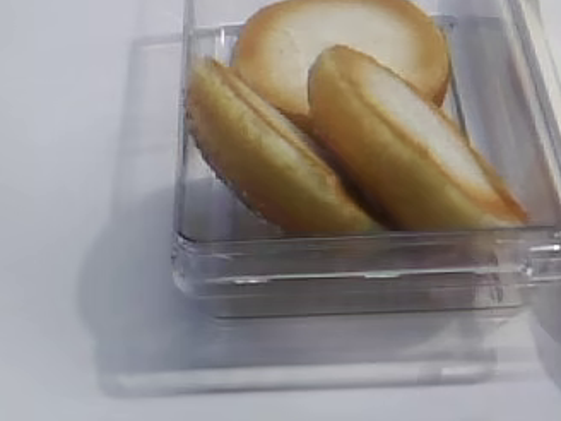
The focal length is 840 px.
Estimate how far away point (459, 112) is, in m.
0.38
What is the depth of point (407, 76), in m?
0.35
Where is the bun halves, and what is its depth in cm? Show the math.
Location: (339, 112)
Edges: (320, 55), (468, 228)
Size in the image = sqrt((468 - 320)**2 + (228 - 55)**2) = 228 px
Actual size ~ 8.0 cm
Depth = focal length * actual size / size in the image = 840 * 8.0 / 228 = 29.5 cm
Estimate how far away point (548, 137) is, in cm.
31.3
